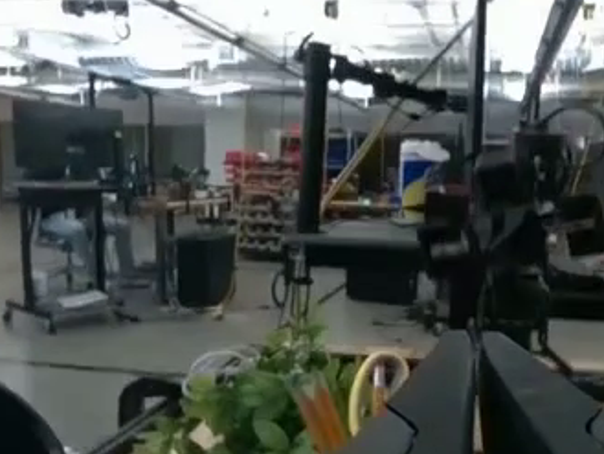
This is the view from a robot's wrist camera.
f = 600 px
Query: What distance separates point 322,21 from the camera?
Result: around 4.59 m
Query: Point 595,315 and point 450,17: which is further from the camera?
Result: point 450,17
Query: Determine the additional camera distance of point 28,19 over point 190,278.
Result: around 1.11 m
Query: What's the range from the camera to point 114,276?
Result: around 4.22 m
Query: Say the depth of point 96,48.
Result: around 5.05 m
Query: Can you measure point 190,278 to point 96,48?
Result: around 2.21 m
